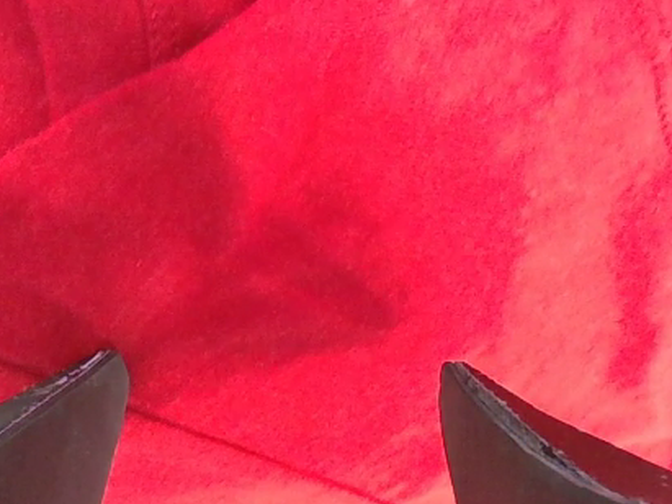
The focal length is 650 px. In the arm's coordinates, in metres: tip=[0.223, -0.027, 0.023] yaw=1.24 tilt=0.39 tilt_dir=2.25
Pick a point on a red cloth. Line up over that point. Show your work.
Red cloth: pixel (298, 153)
Going straight down, the gripper lands at: (274, 353)
Gap right in the picture ≈ 0.006 m
Gap up in the picture ≈ 0.050 m
Picture right, in the arm's axes = (cos(yaw), sin(yaw)) = (cos(1.24), sin(1.24)) = (0.325, 0.946)
Picture up, in the arm's axes = (-sin(yaw), cos(yaw)) = (-0.946, 0.325)
Move = gap right × picture right + gap up × picture up = 0.006 × (0.325, 0.946) + 0.050 × (-0.946, 0.325) = (-0.045, 0.022) m
Target = tip + move = (0.223, -0.027) + (-0.045, 0.022) = (0.178, -0.005) m
Distance to move = √((-0.045)² + 0.022²) = 0.050 m
Lined up before moving (within 0.02 m)? 0.050 ≥ 0.02, so no
